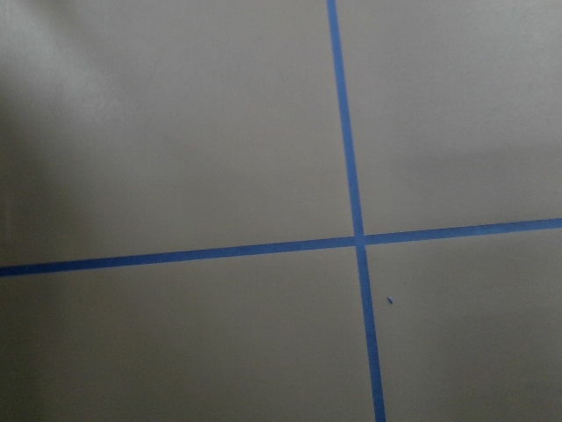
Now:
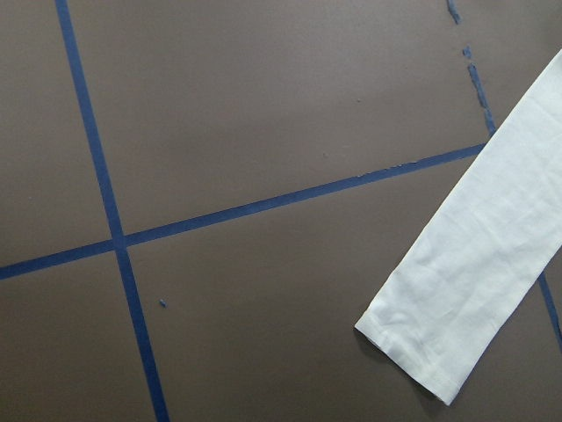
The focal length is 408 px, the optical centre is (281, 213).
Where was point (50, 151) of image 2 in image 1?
[314, 155]
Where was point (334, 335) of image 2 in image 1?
[544, 364]
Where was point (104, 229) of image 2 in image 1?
[348, 227]
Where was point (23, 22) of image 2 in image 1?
[305, 45]
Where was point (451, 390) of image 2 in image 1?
out of view
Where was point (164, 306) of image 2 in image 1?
[391, 303]
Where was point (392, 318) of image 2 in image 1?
out of view
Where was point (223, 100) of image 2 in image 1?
[464, 127]
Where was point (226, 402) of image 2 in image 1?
[435, 401]
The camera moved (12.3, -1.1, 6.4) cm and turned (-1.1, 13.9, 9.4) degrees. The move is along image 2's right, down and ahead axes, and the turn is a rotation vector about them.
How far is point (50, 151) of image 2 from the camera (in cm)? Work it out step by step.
In image 1: (314, 155)
Lens distortion: small
Corrected for the turn = (314, 155) rotated by (1.1, -13.9, -9.4) degrees = (204, 150)
Disparity in x = 204 - 50 = 154 px
Pixels from centre = 204 - 281 = -77 px
Depth = (focal length * move right - pixels from centre * move ahead) / disparity = (408 * 12.3 - (-77) * 6.4) / 154 = (5018.4 - (-492.8)) / 154 = 5511.2 / 154 = 35.8 cm
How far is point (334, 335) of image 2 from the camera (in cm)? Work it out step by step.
In image 1: (544, 364)
Lens distortion: small
Corrected for the turn = (544, 364) rotated by (1.1, -13.9, -9.4) degrees = (437, 306)
Disparity in x = 437 - 334 = 103 px
Pixels from centre = 437 - 281 = 156 px
Depth = (focal length * move right - pixels from centre * move ahead) / disparity = (408 * 12.3 - 156 * 6.4) / 103 = (5018.4 - 998.4) / 103 = 4020 / 103 = 39.0 cm
